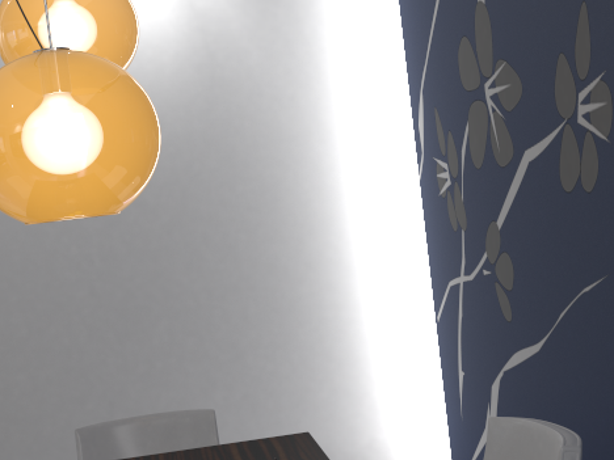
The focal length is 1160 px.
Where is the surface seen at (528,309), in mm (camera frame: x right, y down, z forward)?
(838, 304, 4411)

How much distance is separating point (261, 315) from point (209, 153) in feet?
2.90

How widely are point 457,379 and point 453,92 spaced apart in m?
1.42

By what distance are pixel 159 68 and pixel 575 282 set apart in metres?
2.86

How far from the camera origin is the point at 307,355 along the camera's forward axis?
611 centimetres

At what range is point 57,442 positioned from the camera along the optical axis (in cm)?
593

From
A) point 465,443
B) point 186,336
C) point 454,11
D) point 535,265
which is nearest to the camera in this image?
point 535,265

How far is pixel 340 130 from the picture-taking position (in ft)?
20.1

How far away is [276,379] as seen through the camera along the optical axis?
20.0 feet

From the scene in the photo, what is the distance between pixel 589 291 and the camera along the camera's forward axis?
377cm

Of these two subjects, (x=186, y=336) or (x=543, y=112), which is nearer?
(x=543, y=112)

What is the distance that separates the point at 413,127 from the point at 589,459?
7.68 ft

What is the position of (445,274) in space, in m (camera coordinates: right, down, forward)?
(0.66, 0.21, 5.58)

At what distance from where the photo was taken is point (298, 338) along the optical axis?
20.0 ft

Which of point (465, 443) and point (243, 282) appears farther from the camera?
point (243, 282)

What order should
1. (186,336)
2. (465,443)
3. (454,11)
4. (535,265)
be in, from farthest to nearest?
1. (186,336)
2. (465,443)
3. (454,11)
4. (535,265)

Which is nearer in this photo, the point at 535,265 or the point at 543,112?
the point at 543,112

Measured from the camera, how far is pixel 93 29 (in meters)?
2.79

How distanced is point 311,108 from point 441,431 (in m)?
1.86

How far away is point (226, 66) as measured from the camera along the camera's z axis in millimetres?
6035

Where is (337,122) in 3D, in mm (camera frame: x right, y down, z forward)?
(162, -564, 6117)

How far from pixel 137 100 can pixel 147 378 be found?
4.09 metres

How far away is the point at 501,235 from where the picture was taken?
4.62m
